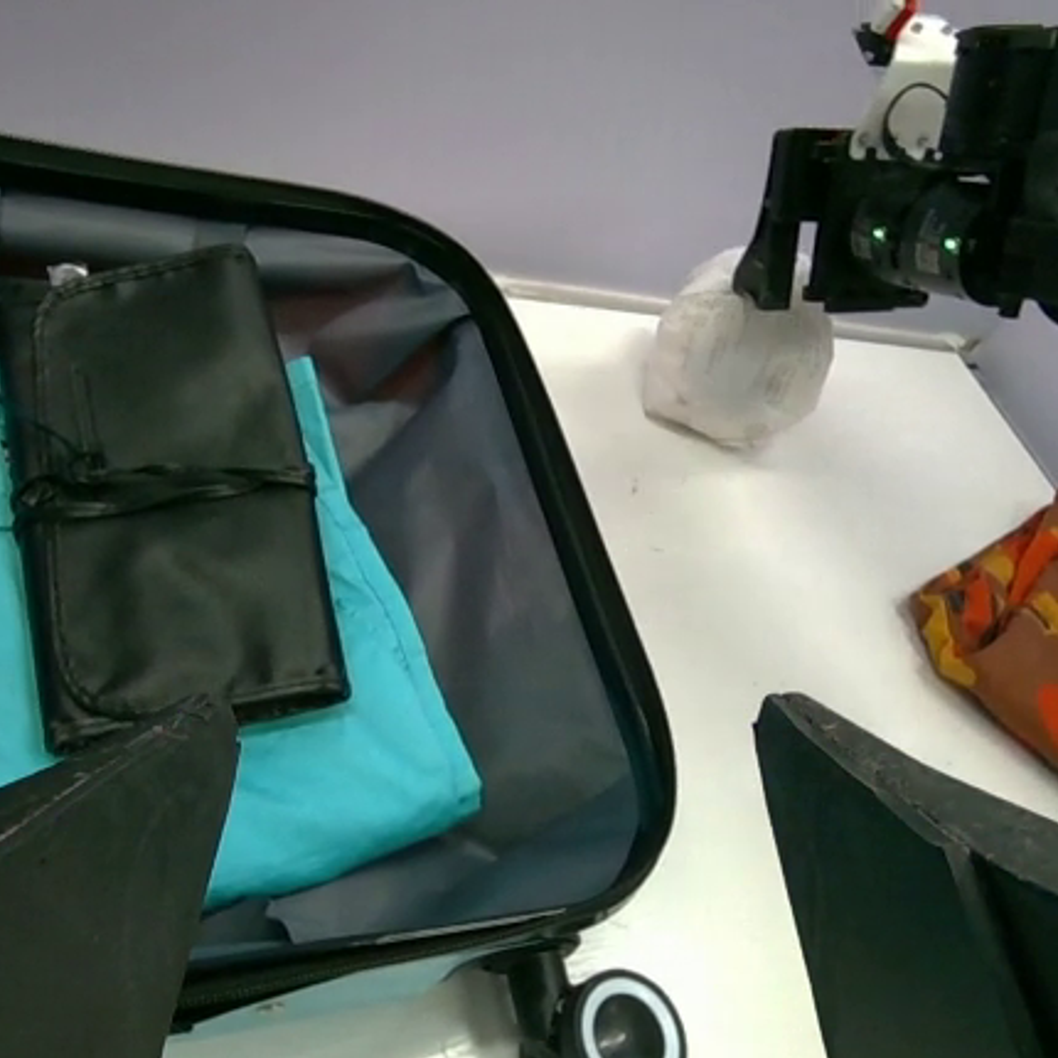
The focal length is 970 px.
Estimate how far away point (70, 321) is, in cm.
44.7
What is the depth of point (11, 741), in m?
0.361
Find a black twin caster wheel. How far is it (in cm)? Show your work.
Pixel: (606, 1034)
Endpoints: (522, 1049), (680, 1024)
Apparent span = sqrt((680 - 522)**2 + (1049 - 1024)**2) = 160 px
Real span ~ 6.5 cm
Distance from the camera = focal length * real span / apparent span = 970 * 6.5 / 160 = 39.4 cm
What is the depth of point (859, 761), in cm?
11.0
